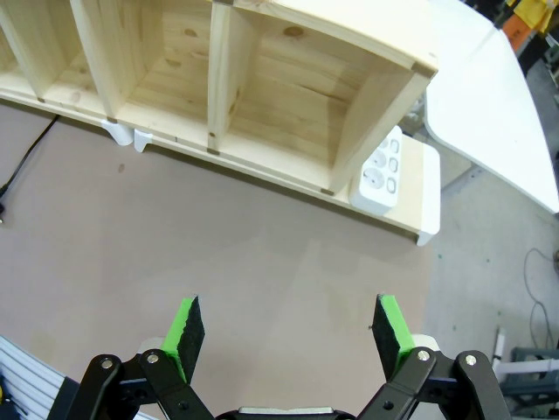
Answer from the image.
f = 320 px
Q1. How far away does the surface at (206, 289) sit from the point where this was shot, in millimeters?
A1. 463 millimeters

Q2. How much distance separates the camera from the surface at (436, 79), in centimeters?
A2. 81.6 centimeters

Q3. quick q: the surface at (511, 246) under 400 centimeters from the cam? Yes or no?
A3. Yes

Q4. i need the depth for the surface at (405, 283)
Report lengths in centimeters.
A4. 53.3 centimeters

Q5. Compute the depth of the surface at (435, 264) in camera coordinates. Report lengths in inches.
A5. 63.5 inches

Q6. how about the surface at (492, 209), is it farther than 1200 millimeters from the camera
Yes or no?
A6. Yes

